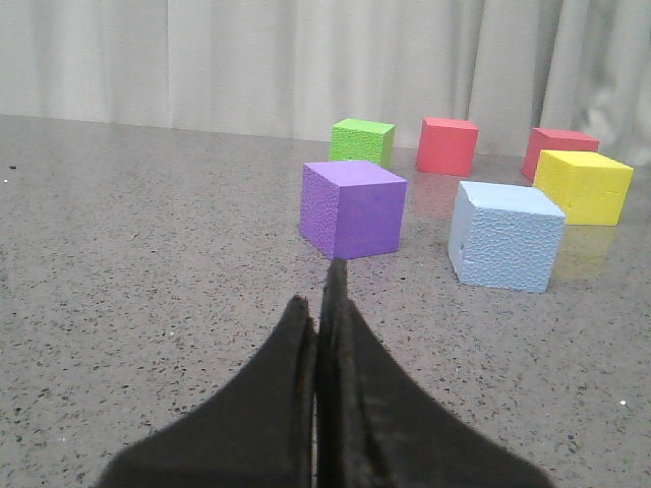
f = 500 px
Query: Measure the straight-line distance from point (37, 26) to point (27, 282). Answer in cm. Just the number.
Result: 55.2
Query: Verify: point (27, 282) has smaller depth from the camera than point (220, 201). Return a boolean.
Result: true
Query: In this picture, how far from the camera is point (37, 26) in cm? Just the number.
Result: 70.8
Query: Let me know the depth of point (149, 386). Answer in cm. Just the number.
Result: 23.5
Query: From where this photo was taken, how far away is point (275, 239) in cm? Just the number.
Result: 40.2
